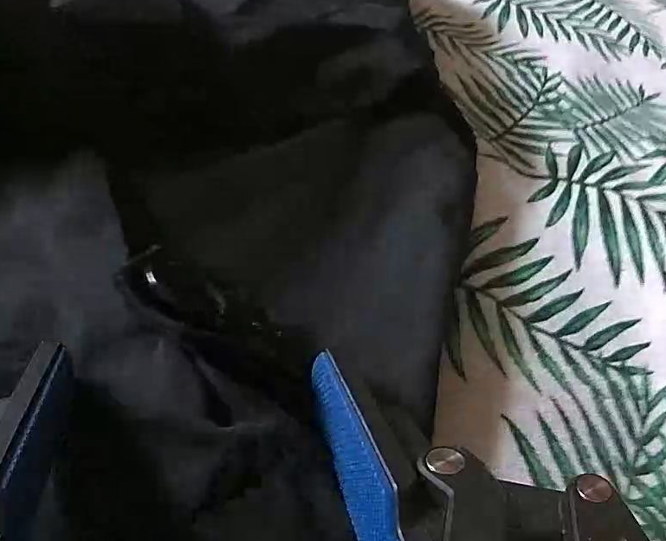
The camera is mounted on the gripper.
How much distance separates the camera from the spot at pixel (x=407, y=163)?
192 mm

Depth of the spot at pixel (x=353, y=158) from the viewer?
191 mm

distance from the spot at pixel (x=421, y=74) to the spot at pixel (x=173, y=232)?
122 mm

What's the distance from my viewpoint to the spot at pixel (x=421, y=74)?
208 mm

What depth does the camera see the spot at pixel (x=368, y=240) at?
162 mm

